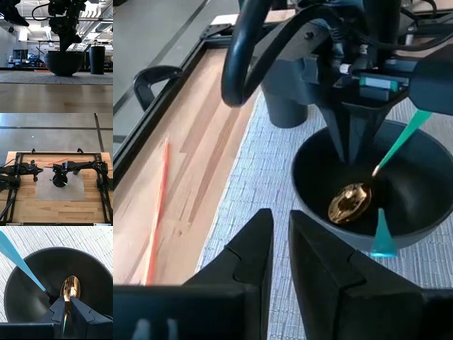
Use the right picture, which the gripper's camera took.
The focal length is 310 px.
end effector tip to the long teal handle @ x=407, y=135 distance (centimeters) = 26.7
